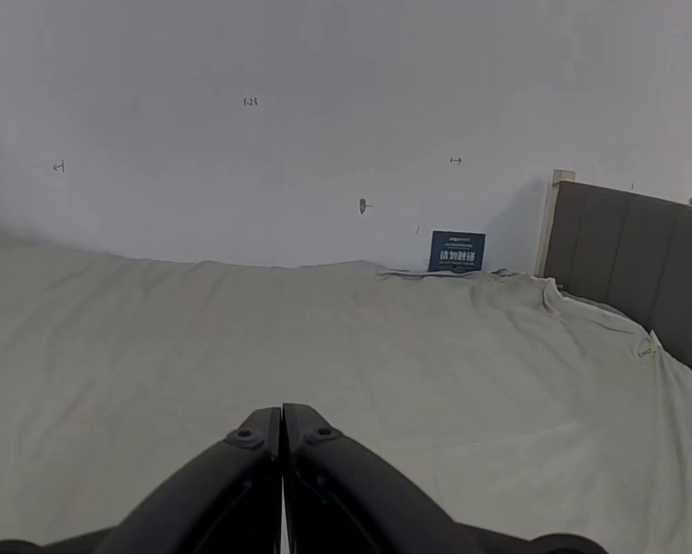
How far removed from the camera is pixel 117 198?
1052mm

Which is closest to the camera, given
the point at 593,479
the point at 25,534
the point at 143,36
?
the point at 25,534

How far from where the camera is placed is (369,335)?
2.329 ft

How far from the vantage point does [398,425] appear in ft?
1.567

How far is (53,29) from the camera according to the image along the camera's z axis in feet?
2.780

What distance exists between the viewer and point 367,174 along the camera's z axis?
1.108 m

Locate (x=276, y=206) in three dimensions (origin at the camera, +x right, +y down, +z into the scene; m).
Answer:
(-0.201, -0.204, 1.109)

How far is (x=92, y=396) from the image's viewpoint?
428 millimetres

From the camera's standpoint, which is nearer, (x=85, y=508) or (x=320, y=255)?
(x=85, y=508)

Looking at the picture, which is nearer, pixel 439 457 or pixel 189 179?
pixel 439 457

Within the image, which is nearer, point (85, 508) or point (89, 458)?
point (85, 508)

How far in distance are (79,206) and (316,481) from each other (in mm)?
1310

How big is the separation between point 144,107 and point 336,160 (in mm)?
601

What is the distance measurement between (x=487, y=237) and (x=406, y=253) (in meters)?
0.270

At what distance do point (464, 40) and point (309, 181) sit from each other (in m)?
0.643

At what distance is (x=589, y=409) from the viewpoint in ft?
1.637

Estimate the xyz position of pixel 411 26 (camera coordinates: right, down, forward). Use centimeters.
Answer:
(21.5, -71.8, 98.2)

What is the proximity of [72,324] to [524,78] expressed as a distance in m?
1.357

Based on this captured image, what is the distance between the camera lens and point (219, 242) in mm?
1123

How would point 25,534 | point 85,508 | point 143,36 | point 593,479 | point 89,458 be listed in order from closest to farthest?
1. point 25,534
2. point 85,508
3. point 89,458
4. point 593,479
5. point 143,36

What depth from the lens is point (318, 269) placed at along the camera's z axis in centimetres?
106.7

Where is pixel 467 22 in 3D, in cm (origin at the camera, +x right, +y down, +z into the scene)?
(39.5, -75.0, 98.9)

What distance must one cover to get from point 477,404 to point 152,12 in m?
1.276
